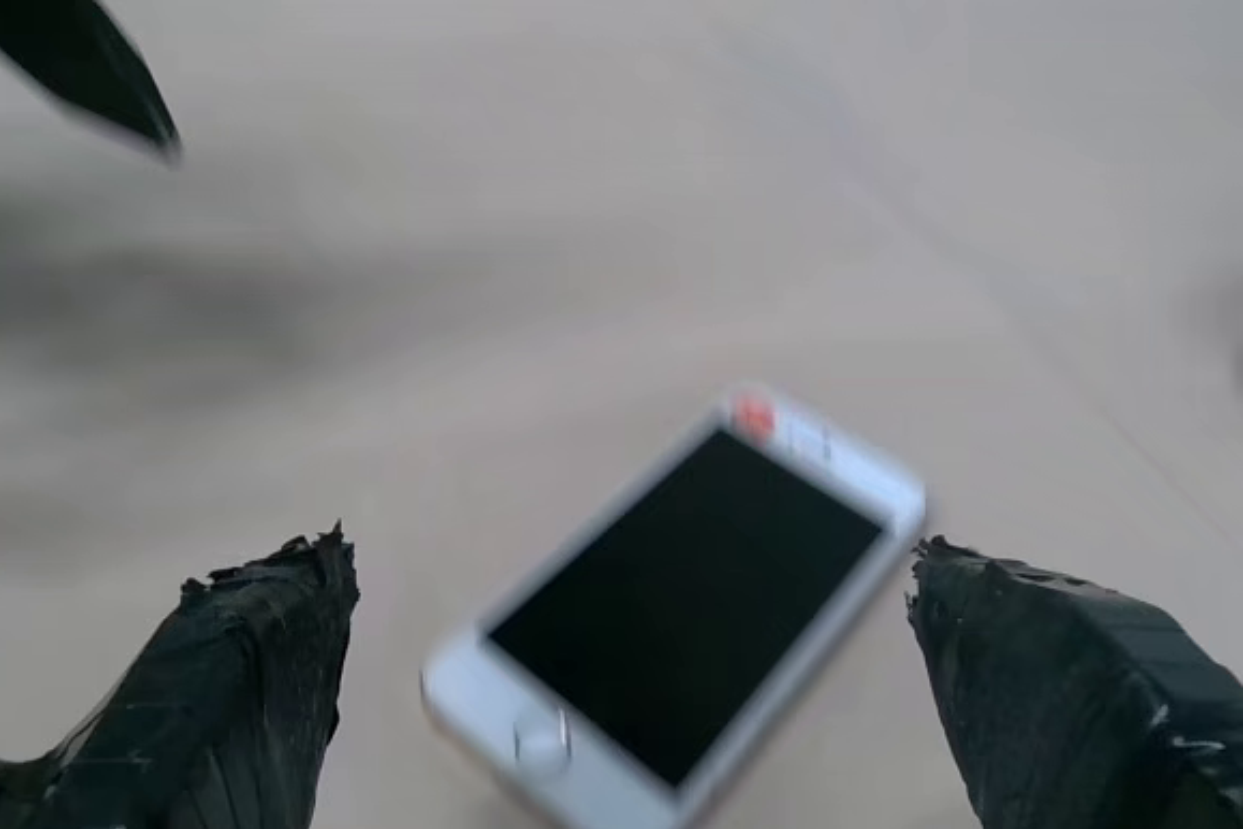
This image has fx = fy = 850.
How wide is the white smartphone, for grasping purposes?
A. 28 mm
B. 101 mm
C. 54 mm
C
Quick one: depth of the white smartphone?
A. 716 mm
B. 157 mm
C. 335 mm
B
